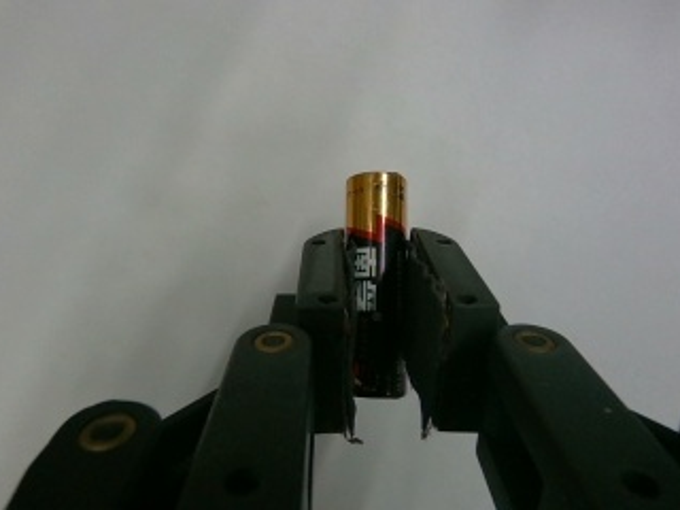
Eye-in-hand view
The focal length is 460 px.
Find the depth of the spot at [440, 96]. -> 16.0 centimeters
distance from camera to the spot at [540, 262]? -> 14.6 centimeters
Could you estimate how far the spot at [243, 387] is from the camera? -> 6.1 centimeters
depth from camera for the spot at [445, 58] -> 16.4 centimeters
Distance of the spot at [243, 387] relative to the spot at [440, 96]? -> 13.1 centimeters
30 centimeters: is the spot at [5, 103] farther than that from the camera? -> no
